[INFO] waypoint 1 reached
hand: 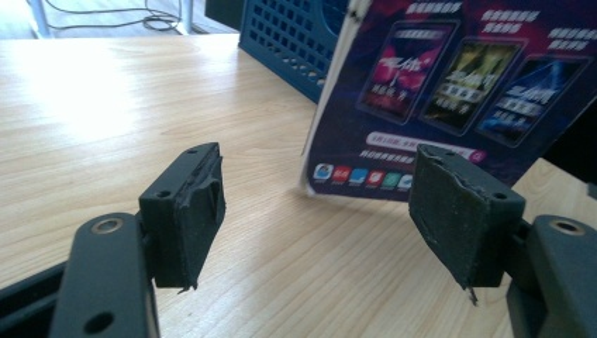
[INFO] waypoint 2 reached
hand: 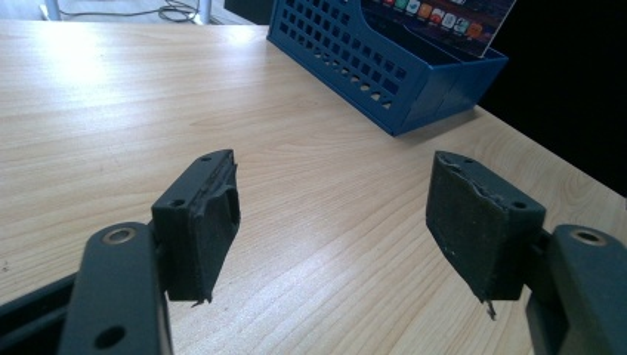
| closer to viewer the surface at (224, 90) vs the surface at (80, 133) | The surface at (80, 133) |
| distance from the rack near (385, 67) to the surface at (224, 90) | 0.18 metres |
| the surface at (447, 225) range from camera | 0.09 metres |
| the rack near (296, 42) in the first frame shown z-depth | 0.40 metres |
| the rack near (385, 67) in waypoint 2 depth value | 0.36 metres |
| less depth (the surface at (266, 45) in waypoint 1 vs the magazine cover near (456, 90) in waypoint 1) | The magazine cover near (456, 90) in waypoint 1 |
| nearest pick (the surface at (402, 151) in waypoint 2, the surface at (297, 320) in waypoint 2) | The surface at (297, 320) in waypoint 2 |
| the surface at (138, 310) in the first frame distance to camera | 0.05 metres |
